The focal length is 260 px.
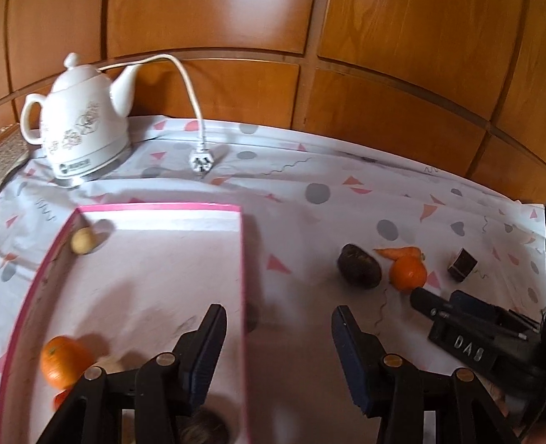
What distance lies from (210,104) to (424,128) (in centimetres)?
38.7

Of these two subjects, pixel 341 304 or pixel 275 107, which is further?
pixel 275 107

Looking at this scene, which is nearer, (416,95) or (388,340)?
(388,340)

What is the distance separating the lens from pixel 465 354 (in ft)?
0.312

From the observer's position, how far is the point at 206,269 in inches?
8.38

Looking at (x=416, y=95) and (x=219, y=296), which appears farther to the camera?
(x=416, y=95)

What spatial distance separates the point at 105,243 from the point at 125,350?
0.391 feet

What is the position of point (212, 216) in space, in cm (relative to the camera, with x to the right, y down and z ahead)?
(-5.9, -0.6, 24.3)

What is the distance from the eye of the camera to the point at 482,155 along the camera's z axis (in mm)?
392

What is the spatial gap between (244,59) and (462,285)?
0.454 m

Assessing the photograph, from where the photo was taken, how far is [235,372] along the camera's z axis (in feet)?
0.491

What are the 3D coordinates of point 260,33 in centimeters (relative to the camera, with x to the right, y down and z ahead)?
(-2.1, -29.6, 32.1)

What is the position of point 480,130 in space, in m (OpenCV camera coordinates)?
(0.409, -0.194, 0.362)

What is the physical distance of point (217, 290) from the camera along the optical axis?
198 millimetres

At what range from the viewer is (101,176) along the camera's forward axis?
1.043 feet

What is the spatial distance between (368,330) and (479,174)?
481 mm

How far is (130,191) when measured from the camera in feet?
0.918

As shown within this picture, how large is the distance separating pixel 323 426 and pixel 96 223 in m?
0.283

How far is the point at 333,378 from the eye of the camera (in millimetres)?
156

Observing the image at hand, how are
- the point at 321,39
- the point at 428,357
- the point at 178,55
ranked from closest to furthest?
the point at 428,357
the point at 321,39
the point at 178,55

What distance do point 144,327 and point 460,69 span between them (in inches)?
22.28

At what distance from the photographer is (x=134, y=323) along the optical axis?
0.165 m

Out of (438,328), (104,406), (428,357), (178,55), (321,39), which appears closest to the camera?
(104,406)
